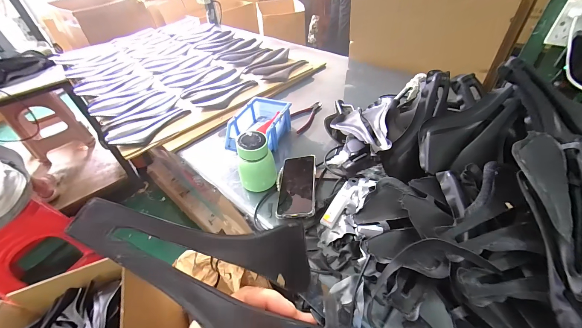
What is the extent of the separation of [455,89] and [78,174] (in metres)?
2.24

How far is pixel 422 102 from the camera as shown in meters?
0.47

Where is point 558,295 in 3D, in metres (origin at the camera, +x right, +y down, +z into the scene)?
(0.309, 0.152, 0.291)

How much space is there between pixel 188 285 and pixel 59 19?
2800 millimetres

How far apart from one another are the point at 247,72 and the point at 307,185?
62.8cm

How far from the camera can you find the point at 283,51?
106.0cm

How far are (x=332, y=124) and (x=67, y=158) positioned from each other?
237.1 cm

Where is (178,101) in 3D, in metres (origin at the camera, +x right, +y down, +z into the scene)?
(-0.374, -0.209, 0.840)

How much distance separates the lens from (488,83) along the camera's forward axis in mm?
794

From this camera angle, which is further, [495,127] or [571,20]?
[571,20]

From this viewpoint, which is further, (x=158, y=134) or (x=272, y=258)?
(x=158, y=134)

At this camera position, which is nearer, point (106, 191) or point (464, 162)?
point (464, 162)

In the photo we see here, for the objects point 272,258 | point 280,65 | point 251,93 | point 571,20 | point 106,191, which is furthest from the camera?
point 106,191

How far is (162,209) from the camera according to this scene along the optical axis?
5.609 ft

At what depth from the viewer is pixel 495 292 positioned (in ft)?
1.00

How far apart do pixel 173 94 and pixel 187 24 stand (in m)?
0.91

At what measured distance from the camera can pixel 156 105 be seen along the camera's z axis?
0.83 m

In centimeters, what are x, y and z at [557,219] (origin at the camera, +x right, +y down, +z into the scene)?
(34.1, 7.1, 32.2)

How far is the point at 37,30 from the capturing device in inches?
61.17

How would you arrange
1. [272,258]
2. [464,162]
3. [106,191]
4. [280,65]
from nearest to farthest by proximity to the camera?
[272,258] → [464,162] → [280,65] → [106,191]

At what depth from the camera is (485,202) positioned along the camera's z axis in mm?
367

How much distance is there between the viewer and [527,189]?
0.34m

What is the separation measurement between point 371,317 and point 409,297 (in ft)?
0.26
